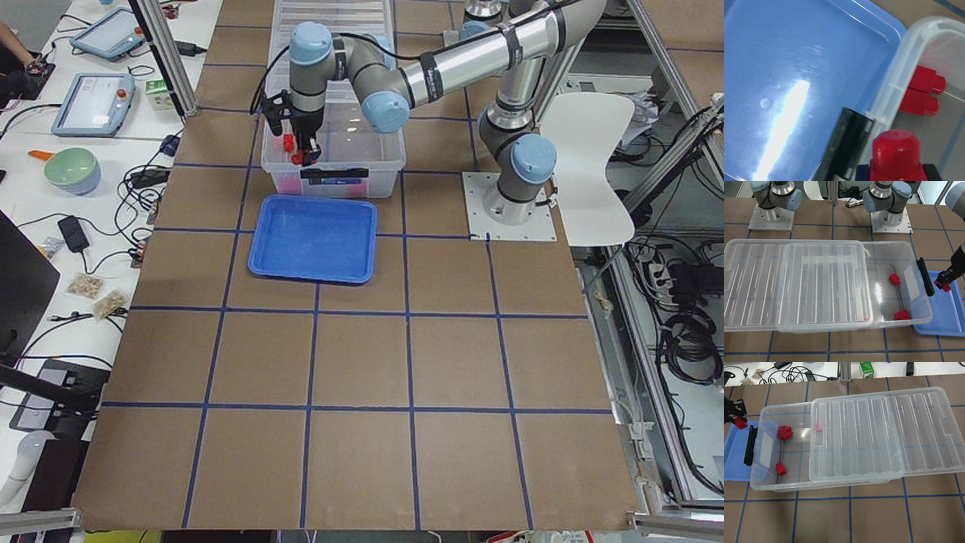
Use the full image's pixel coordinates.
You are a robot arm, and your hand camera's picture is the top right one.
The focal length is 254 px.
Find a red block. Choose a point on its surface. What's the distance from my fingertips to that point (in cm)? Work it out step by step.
Where the fingertips would meet: pixel (895, 179), depth: about 16.0 cm
Red block: pixel (896, 173), depth: about 13.9 cm
Ahead = object depth - fingertip depth = 13.9 - 16.0 = -2.1 cm
Right of the fingertips: about -0.1 cm
Down from the fingertips: about -1.1 cm
Straight-line distance = sqrt(ahead^2 + right^2 + down^2) = sqrt((-2.1)^2 + (-0.1)^2 + (-1.1)^2) = 2.4 cm
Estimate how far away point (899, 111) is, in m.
0.374
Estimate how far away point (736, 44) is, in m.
0.354
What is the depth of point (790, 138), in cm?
36.6
